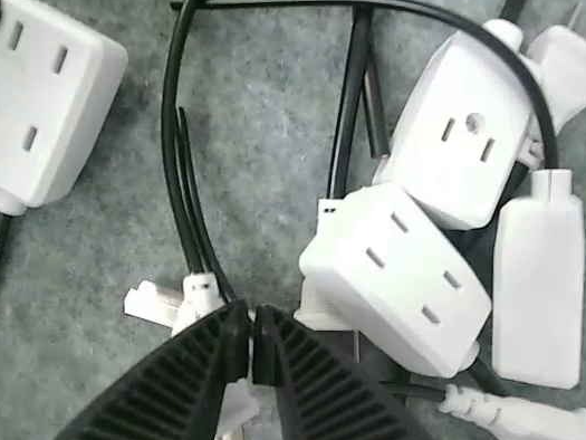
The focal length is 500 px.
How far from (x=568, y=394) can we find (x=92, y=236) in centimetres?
15.8

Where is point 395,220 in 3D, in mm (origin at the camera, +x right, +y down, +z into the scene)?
(26, 0, 127)

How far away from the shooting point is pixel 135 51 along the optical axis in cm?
15.1

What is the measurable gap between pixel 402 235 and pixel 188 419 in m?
0.068

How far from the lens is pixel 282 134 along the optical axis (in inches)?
6.05

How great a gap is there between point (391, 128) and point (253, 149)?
4.2 centimetres

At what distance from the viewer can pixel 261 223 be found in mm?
154

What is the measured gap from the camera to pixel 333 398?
9.4 cm

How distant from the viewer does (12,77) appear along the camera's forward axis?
0.421 feet

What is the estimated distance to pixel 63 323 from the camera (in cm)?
15.4

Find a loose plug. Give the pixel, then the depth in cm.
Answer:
[577, 58], 14.2 cm

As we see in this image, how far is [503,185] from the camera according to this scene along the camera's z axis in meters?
0.137

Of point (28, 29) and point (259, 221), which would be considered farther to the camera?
point (259, 221)

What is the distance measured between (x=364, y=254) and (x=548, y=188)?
5.4 cm

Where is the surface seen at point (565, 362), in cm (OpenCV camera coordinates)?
(7.1, 3.7, 13.1)

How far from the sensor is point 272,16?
15.2 centimetres

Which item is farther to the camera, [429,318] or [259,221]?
[259,221]
